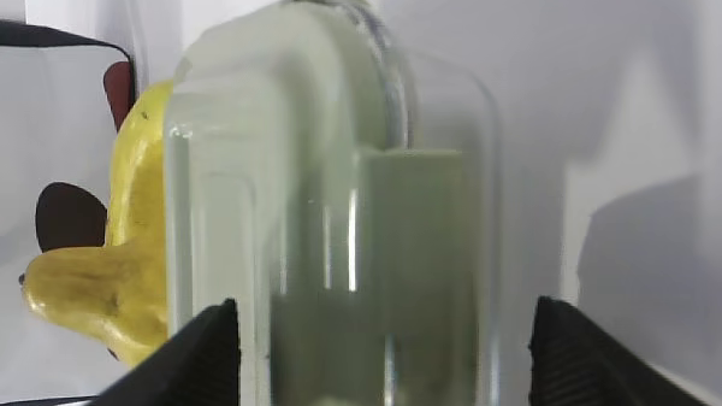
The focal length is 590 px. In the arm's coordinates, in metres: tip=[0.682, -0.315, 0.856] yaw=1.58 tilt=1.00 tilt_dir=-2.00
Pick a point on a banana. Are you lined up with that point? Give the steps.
Banana: at (102, 293)
Where the gripper would land, going straight down: (382, 338)
Error right in the picture ≈ -0.146 m
Error up in the picture ≈ -0.010 m, ignoring height (the point only appears above the landing spot because of the viewpoint)
Picture right, in the arm's axes = (cos(yaw), sin(yaw)) = (cos(1.58), sin(1.58)) = (-0.009, 1.000)
Picture up, in the arm's axes = (-sin(yaw), cos(yaw)) = (-1.000, -0.009)
Move = error right * picture right + error up * picture up = -0.146 * (-0.009, 1.000) + (-0.010) * (-1.000, -0.009) = (0.011, -0.146) m
Goal = tip + move = (0.682, -0.315) + (0.011, -0.146) = (0.693, -0.461) m
Length of the move = sqrt(0.011^2 + (-0.146)^2) = 0.146 m
Lined up (within 0.02 m)? 0.146 >= 0.02, so no
